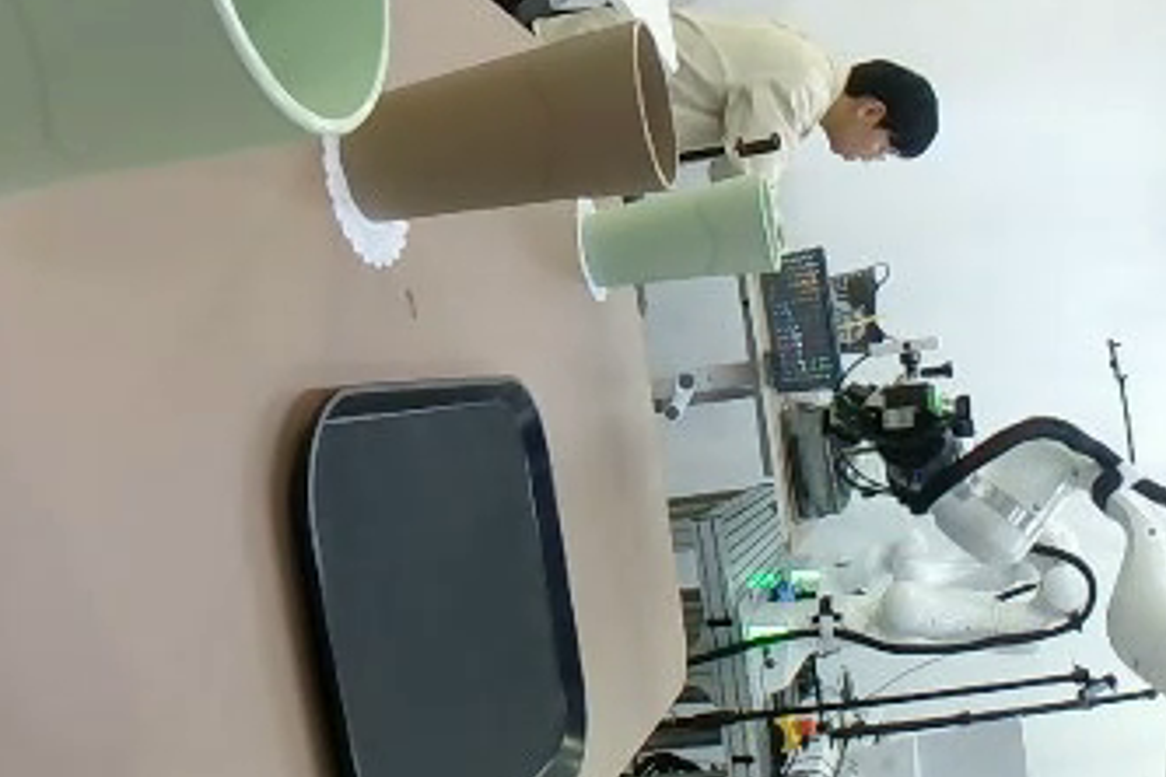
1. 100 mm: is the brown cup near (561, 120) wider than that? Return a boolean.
False
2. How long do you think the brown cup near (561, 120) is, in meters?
Roughly 0.166 m.
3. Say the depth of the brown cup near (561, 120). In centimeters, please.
Roughly 59.5 cm.
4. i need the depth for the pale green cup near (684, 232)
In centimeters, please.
Roughly 105.6 cm.
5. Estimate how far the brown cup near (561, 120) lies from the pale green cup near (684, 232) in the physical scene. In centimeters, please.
Roughly 46.7 cm.
